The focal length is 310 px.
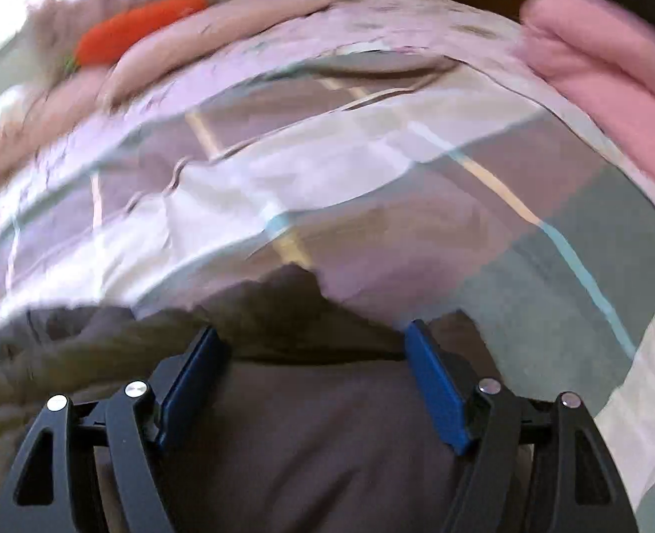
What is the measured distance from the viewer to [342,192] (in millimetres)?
277

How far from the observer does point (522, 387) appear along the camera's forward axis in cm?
16.7

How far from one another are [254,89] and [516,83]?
1.409 ft

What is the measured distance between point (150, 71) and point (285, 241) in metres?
0.670

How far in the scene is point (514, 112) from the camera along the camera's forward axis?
31.6cm

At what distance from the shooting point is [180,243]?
0.273m

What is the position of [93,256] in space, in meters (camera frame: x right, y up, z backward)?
(-0.274, 0.007, -0.285)

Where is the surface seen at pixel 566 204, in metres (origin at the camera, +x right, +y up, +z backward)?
(0.242, 0.057, -0.235)

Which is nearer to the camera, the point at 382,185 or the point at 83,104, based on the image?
the point at 382,185

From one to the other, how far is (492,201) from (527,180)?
0.195ft

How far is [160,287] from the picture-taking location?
24.8 centimetres

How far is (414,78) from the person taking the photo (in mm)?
382

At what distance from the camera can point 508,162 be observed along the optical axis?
0.894ft

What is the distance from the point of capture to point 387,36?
50.2 cm

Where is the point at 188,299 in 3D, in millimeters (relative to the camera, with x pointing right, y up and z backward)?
(-115, -29, -235)

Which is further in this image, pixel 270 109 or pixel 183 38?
pixel 183 38

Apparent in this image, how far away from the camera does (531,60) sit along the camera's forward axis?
386mm

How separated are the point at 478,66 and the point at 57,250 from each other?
0.721 m

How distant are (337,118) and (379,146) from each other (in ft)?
0.267

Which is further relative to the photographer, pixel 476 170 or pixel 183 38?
pixel 183 38

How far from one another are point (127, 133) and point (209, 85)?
0.603ft

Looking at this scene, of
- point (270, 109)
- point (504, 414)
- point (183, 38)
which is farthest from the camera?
point (183, 38)

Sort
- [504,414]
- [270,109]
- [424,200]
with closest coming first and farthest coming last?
[504,414], [424,200], [270,109]
